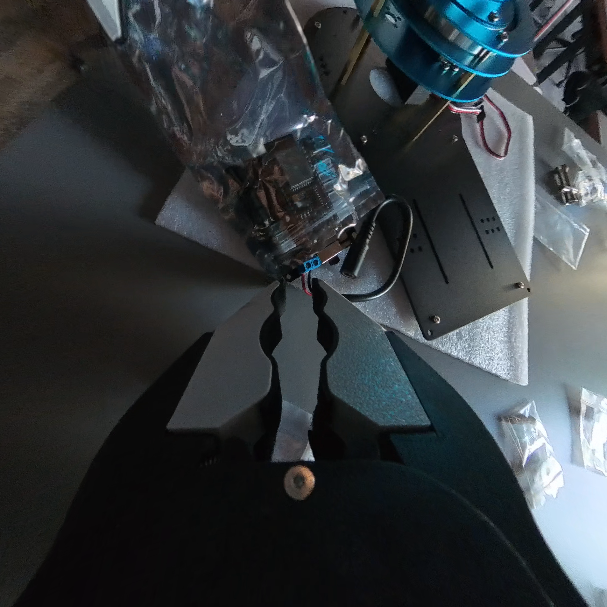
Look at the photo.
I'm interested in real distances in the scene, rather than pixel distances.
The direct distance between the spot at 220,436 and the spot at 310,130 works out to 135 mm.
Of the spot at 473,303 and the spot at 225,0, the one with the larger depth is the spot at 473,303.
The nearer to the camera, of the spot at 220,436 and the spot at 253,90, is the spot at 220,436.
